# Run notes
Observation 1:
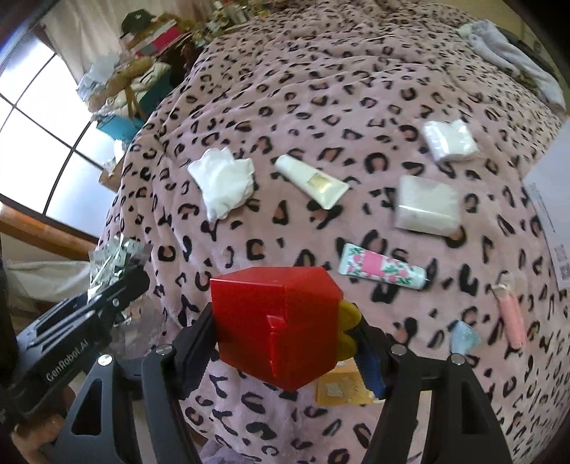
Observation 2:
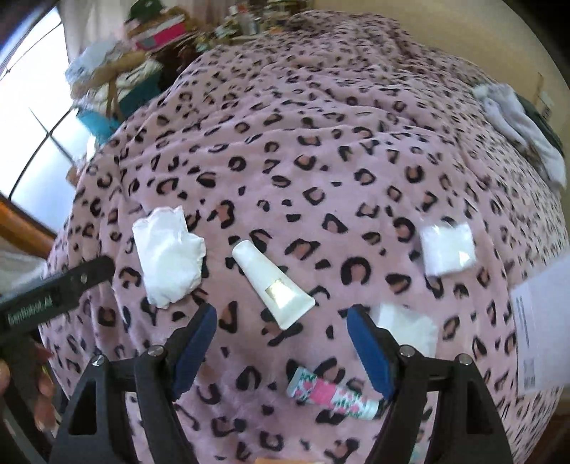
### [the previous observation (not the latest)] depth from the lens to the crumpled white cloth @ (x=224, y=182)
~28.2 centimeters.

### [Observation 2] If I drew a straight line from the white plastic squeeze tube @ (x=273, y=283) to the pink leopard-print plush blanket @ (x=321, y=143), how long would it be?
~23.7 centimeters.

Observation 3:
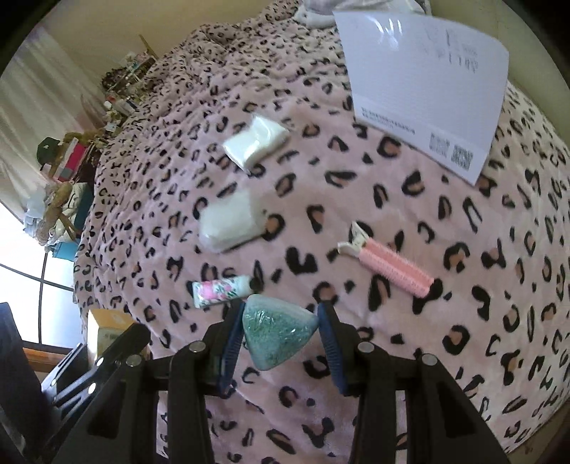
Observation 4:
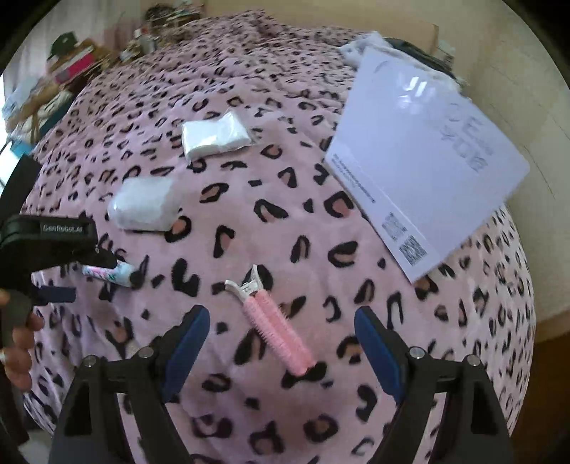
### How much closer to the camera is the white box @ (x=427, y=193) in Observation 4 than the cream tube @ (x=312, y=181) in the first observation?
11.4 centimeters.

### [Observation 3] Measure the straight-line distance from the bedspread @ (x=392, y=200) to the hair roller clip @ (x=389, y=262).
~7.8 centimeters.

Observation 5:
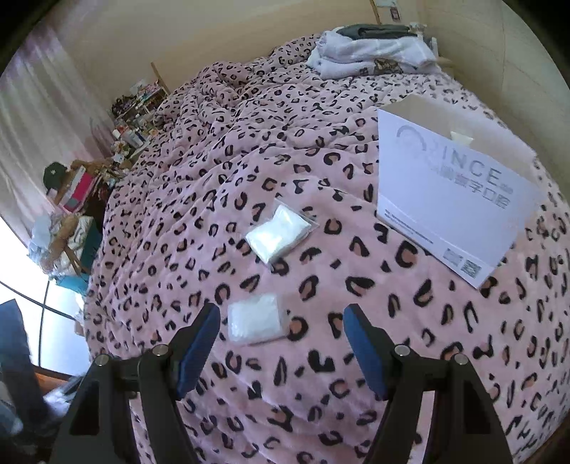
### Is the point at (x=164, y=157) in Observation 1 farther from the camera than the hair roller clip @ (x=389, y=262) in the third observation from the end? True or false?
True.

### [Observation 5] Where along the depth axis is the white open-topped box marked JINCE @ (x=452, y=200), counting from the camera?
~17.2 centimeters.

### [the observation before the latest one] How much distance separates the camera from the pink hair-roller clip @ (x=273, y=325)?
~17.8 centimeters.

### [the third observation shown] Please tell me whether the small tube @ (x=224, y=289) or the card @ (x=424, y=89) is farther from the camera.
The small tube.

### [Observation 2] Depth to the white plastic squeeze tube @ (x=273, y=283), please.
~22.9 centimeters.

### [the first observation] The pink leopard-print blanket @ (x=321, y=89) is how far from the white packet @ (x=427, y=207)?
~30.6 centimeters.

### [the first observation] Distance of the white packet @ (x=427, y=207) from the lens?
~20.2 centimeters.

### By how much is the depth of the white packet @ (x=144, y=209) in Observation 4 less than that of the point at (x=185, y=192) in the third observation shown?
16.8 centimeters.

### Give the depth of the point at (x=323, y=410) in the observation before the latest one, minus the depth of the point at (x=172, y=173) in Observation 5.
-48.8 centimeters.

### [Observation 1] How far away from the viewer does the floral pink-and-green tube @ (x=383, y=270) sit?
~22.6 centimeters.

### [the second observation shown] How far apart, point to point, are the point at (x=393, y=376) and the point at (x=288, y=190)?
~26.3 centimeters.

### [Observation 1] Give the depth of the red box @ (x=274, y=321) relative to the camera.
~7.9 centimeters.

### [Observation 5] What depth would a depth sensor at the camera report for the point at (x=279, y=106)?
~61.5 centimeters.

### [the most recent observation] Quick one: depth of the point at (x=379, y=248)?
~29.2 centimeters.

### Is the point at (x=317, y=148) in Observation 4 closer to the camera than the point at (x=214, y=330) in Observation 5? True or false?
False.

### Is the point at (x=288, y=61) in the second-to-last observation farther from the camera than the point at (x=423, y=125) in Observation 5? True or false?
True.

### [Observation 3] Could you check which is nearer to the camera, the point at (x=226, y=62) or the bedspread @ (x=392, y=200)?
The bedspread @ (x=392, y=200).

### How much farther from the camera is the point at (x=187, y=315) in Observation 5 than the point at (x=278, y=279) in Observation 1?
28.3 centimeters.

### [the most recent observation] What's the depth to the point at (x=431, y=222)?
~21.9 centimeters.

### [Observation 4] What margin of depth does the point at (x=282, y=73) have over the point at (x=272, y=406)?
~31.1 centimeters.

